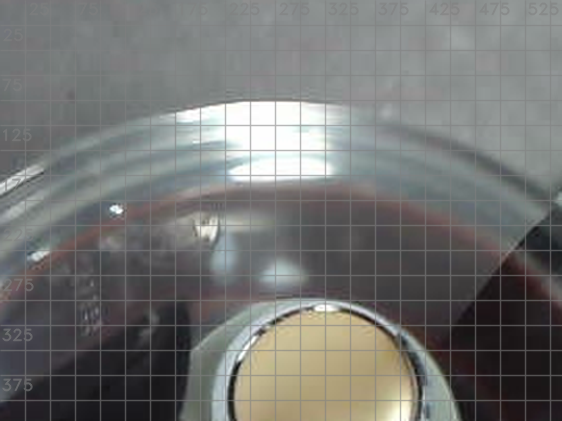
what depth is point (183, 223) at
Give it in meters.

The camera is 0.297 m from point (183, 223).

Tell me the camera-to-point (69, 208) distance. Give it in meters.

Approximately 0.286 m.

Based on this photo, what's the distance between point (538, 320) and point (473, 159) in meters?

About 0.058 m apart.

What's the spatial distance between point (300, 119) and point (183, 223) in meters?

About 0.049 m apart.

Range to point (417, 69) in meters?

About 0.505 m.

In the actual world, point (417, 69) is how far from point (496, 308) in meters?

Roughly 0.234 m.

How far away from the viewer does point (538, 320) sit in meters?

Depth: 0.288 m.

